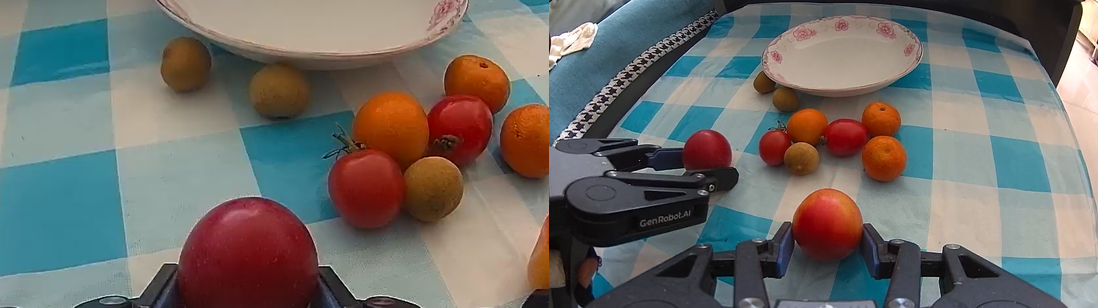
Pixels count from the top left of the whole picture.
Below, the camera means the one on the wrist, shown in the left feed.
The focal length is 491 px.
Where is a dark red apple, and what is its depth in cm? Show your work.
Position in the image: (247, 266)
Edges: (178, 269), (317, 269)
Size in the image = 317 - 178 = 139 px
Real size: about 3.9 cm
Depth = focal length * real size / size in the image = 491 * 3.9 / 139 = 13.8 cm
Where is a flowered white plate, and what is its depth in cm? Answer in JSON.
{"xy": [443, 14], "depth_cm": 24.8}
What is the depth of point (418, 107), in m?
0.196
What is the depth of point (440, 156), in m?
0.185
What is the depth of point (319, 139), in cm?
21.9
